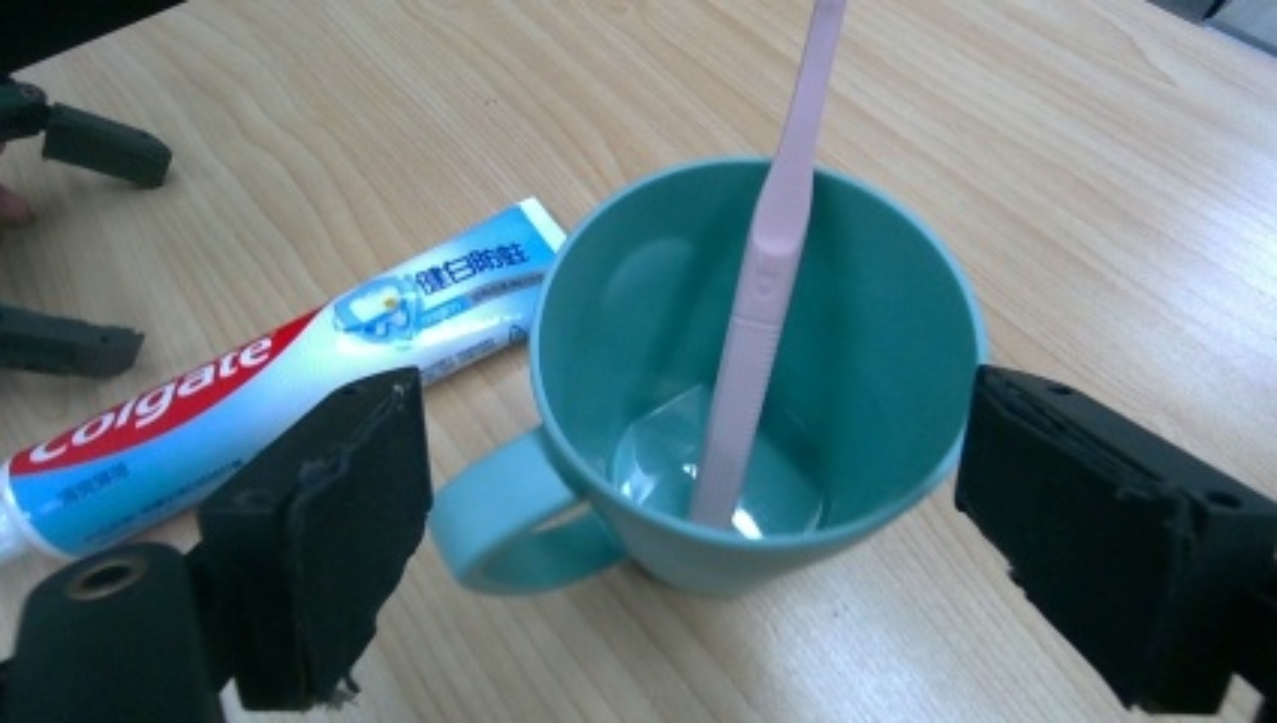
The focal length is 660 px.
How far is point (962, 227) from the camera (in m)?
0.261
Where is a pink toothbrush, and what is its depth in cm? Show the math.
Location: (769, 284)
Endpoints: (746, 256), (796, 268)
Size in the image = √((796 - 746)² + (268 - 256)²) = 51 px
Real size ≈ 1.1 cm
Distance = focal length × real size / size in the image = 660 × 1.1 / 51 = 14.2 cm
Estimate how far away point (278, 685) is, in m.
0.066
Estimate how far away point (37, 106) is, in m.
0.255
